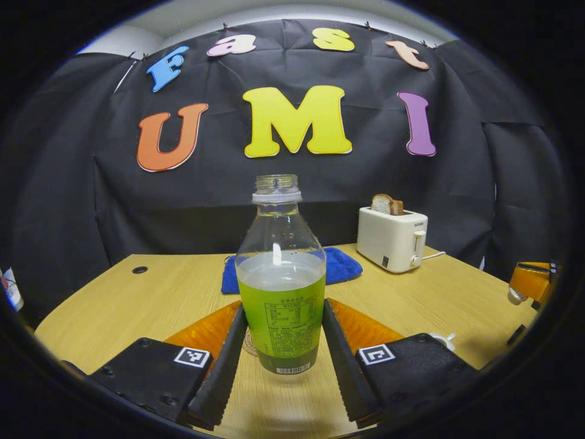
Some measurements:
What's the range from the camera to the spot at 233,186?
Answer: 54.7 centimeters
Depth comparison between the spot at 364,258 and the spot at 357,284: which is farther?
Answer: The spot at 364,258
Camera-to-spot at 320,104 range?
Answer: 52.3 centimeters
how far away is the spot at 164,119 from the camera in this shot
Answer: 50.6 centimeters
Please report the distance between the lens and the spot at 359,139.
Answer: 55.2 centimeters
Estimate depth: the spot at 317,211.
Answer: 58.4 centimeters
